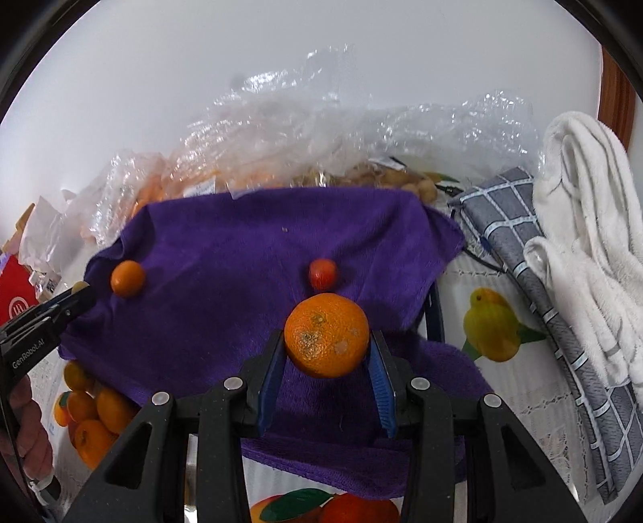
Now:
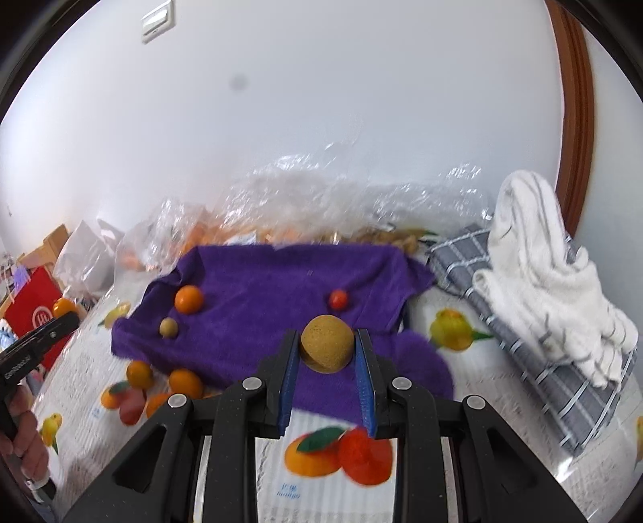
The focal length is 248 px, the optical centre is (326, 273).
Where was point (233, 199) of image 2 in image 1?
[188, 139]
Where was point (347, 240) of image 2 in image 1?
[339, 180]
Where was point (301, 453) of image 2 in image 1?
[267, 520]
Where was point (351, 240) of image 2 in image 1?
[345, 180]
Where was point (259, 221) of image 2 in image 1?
[220, 163]
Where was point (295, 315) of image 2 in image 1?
[258, 299]
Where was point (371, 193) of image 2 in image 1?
[373, 115]
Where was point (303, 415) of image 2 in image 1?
[266, 468]
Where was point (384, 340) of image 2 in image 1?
[396, 347]
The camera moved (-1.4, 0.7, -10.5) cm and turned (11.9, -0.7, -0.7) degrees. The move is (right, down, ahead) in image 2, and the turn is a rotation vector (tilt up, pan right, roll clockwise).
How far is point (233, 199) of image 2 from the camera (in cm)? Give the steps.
In image 1: (188, 139)
Lens distortion: too large to triangulate
Depth by eye ≈ 39.5 cm
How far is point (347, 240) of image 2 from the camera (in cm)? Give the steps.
In image 1: (339, 180)
Lens distortion: small
With the camera's turn undone = (339, 180) rotated by (-11.9, 0.7, 0.7) degrees = (342, 235)
Shift in x = 342 − 347 = -5 px, too small to triangulate
Depth by eye ≈ 33.9 cm
